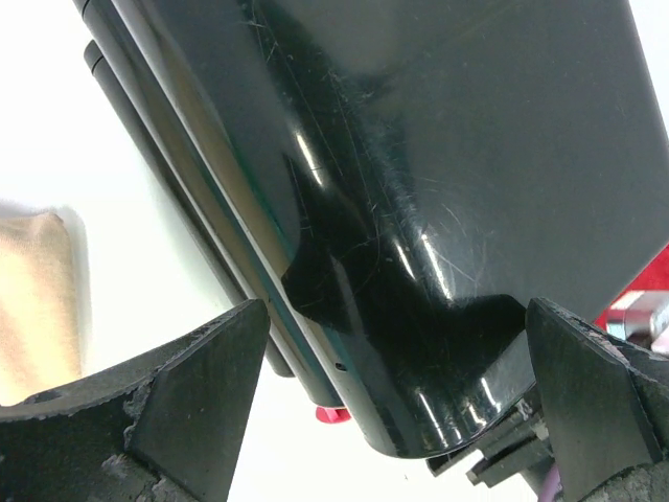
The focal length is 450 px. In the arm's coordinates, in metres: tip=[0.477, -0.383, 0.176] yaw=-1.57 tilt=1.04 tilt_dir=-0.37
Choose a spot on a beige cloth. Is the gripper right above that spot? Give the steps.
Beige cloth: pixel (14, 297)
Spot straight below the gripper: (395, 308)
Error right in the image ≈ -0.121 m
Error up in the image ≈ 0.002 m
Image right, in the arm's axes = (cos(yaw), sin(yaw)) = (cos(-1.57), sin(-1.57)) = (0.001, -1.000)
Image up, in the arm's axes = (-sin(yaw), cos(yaw)) = (1.000, 0.001)
Move = error right × image right + error up × image up = -0.121 × (0.001, -1.000) + 0.002 × (1.000, 0.001) = (0.002, 0.121) m
Target = tip + move = (0.477, -0.383) + (0.002, 0.121) = (0.479, -0.262) m
Distance to move = √(0.002² + 0.121²) = 0.121 m
Lined up (within 0.02 m)? 0.121 ≥ 0.02, so no
